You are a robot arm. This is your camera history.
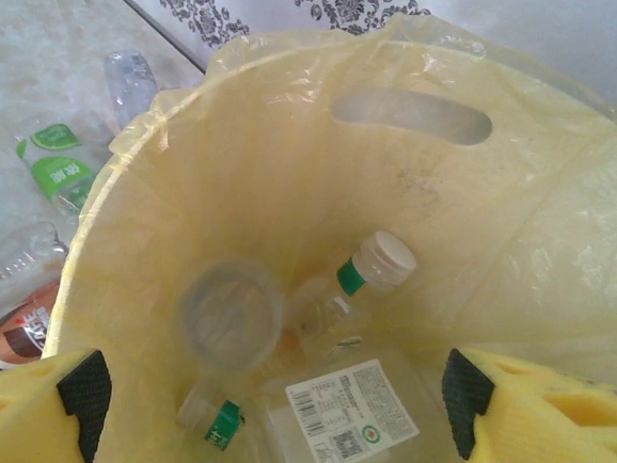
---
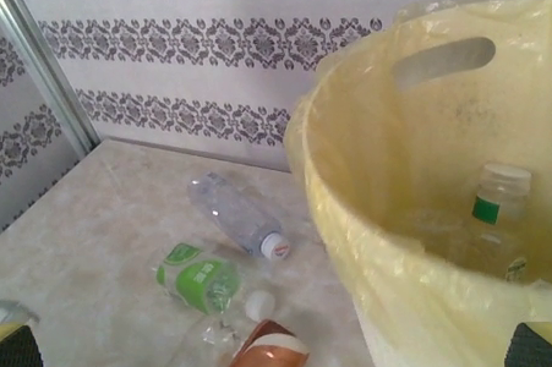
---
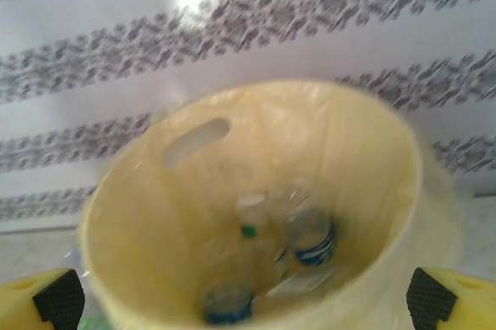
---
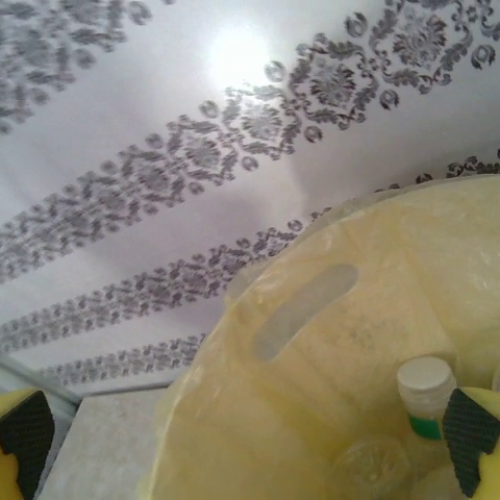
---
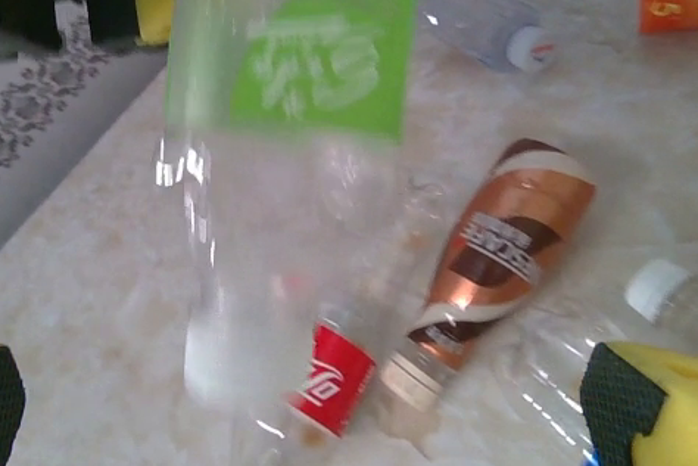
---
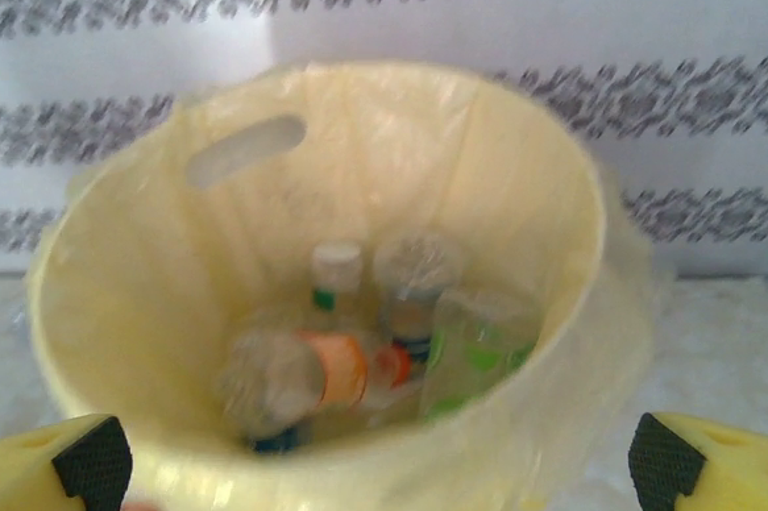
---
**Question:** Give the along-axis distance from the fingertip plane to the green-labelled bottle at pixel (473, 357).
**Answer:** Approximately 7.1 inches

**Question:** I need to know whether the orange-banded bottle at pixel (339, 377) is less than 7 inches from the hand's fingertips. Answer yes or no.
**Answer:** No

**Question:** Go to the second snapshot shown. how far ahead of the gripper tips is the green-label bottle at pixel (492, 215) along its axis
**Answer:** Approximately 11.2 inches

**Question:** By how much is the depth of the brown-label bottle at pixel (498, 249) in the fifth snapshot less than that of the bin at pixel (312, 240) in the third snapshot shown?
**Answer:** 4.2 inches

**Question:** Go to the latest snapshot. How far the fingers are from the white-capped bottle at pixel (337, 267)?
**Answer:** Approximately 12.7 inches

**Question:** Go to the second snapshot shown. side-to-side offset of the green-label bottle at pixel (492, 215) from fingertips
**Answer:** 7.5 inches to the right

